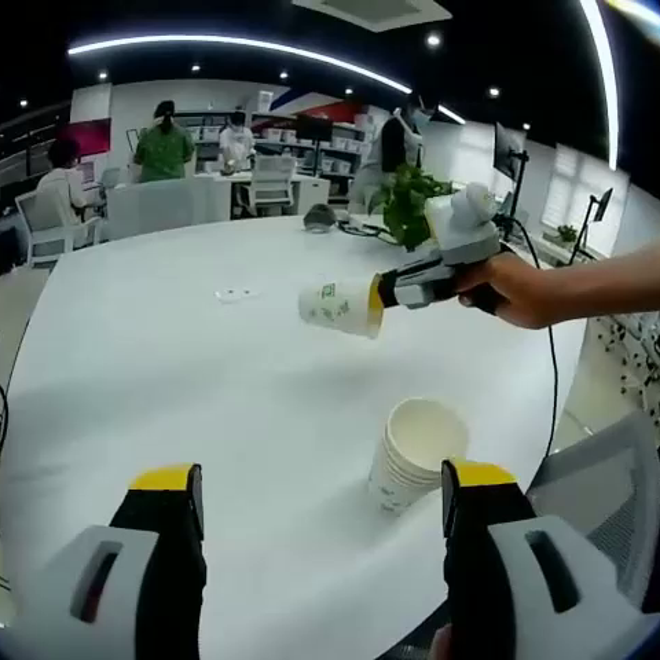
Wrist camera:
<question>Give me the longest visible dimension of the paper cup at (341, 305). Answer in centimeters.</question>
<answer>about 9.1cm</answer>
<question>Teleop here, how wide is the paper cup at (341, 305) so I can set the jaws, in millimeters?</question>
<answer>about 51mm</answer>
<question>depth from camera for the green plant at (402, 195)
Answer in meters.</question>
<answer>about 0.740m</answer>
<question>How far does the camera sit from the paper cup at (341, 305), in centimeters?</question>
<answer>about 31.1cm</answer>
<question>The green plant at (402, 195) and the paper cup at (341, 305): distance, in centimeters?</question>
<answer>about 59.6cm</answer>
